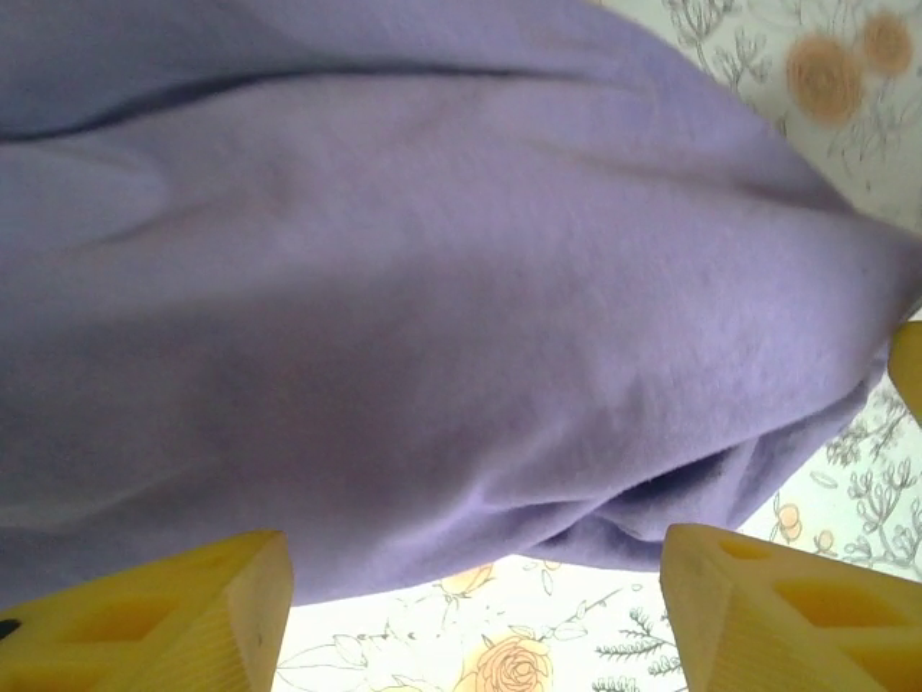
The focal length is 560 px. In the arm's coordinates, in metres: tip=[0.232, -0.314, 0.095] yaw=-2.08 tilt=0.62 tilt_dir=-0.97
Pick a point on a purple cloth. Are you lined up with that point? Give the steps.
Purple cloth: pixel (442, 299)
Going straight down, the gripper lands at: (428, 514)
Error right in the image ≈ 0.004 m
Error up in the image ≈ 0.049 m
Image right, in the arm's axes = (cos(yaw), sin(yaw)) = (cos(-2.08), sin(-2.08)) = (-0.487, -0.873)
Image up, in the arm's axes = (-sin(yaw), cos(yaw)) = (0.873, -0.487)
Move = error right × image right + error up × image up = 0.004 × (-0.487, -0.873) + 0.049 × (0.873, -0.487) = (0.041, -0.027) m
Target = tip + move = (0.232, -0.314) + (0.041, -0.027) = (0.273, -0.341) m
Distance to move = √(0.041² + (-0.027)²) = 0.049 m
Lined up (within 0.02 m)? 0.049 ≥ 0.02, so no
